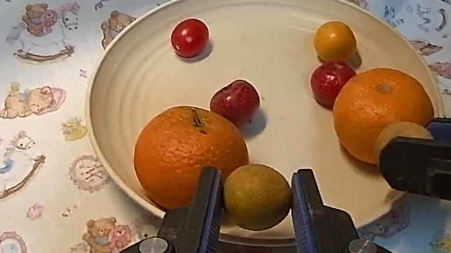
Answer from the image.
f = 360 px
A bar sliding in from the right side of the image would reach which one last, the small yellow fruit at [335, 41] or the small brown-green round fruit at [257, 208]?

The small brown-green round fruit.

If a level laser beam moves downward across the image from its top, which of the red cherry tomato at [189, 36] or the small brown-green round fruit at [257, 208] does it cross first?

The red cherry tomato.

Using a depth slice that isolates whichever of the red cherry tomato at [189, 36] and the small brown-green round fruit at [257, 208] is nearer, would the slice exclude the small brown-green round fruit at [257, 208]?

No.

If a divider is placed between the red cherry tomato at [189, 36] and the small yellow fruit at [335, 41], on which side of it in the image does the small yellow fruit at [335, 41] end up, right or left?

Right.

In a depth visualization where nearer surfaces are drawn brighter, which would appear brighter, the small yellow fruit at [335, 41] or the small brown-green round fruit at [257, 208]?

The small brown-green round fruit.

